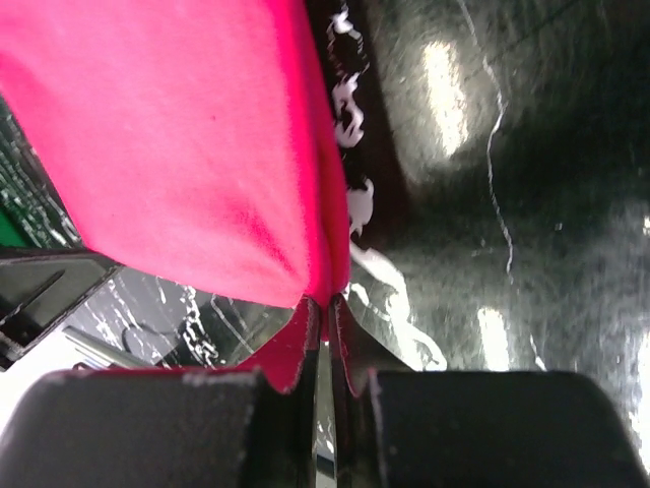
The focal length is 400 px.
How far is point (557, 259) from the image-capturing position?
0.377 feet

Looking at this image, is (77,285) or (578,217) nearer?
(578,217)

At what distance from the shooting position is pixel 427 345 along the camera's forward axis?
16.8 centimetres

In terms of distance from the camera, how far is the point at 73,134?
0.209 meters

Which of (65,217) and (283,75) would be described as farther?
(65,217)

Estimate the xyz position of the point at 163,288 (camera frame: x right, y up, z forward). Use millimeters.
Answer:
(-131, -31, 312)

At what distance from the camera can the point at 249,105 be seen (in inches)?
5.25

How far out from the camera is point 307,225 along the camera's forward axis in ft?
0.454

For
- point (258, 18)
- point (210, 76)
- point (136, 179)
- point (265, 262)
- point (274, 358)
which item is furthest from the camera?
point (136, 179)

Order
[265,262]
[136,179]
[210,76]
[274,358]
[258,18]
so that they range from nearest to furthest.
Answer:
[274,358] → [258,18] → [210,76] → [265,262] → [136,179]

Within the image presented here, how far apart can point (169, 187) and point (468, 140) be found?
0.439ft

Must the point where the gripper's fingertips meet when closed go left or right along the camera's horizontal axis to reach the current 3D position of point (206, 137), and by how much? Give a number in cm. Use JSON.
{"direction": "left", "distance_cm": 4.5}

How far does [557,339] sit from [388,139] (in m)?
0.085

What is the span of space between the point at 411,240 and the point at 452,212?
0.066 feet

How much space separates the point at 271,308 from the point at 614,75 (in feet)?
0.613

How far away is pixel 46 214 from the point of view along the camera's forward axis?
0.388m

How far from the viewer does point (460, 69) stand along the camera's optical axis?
10.3 cm

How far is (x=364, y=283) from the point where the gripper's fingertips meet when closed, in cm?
2.7

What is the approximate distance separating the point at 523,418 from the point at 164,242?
0.683ft

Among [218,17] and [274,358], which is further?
[218,17]

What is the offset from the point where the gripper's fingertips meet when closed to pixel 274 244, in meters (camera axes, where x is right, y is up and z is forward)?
(-0.020, 0.021, 0.007)

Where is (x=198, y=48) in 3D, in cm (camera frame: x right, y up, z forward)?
(-4.4, 6.7, 13.2)

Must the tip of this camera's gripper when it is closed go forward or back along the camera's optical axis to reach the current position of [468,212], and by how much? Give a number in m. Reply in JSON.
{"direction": "back", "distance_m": 0.026}

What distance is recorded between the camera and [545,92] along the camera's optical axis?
94mm

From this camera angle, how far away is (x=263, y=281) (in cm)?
17.4

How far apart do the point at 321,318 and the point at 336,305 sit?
1.2cm

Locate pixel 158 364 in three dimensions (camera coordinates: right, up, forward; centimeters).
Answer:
(-19.5, -13.3, 45.3)
